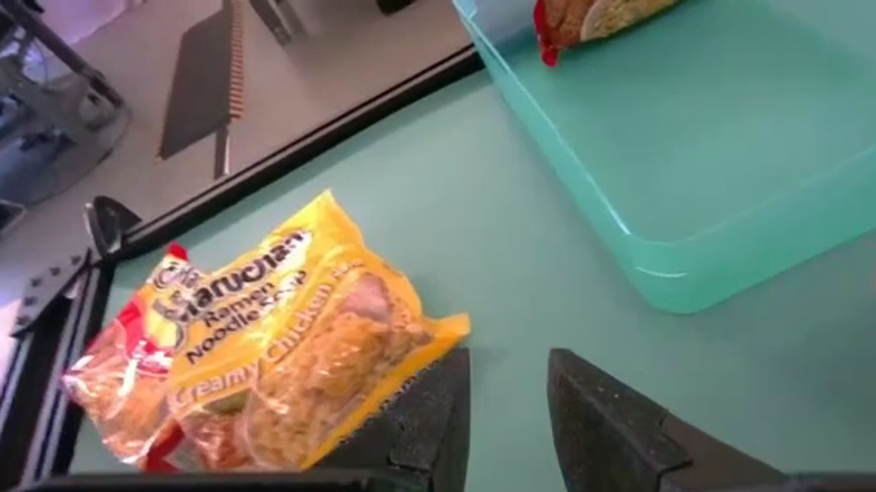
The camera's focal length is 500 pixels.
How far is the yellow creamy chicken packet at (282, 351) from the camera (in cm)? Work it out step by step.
Actual size ≈ 12.3 cm
Opposite edges: (187, 434), (386, 263)
Size in the image = √((386 − 187)² + (434 − 263)²) = 262 px
Distance = focal length × actual size / size in the image = 500 × 12.3 / 262 = 23.5 cm
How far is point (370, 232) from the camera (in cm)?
32.3
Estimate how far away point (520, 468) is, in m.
0.212
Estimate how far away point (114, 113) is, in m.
3.077
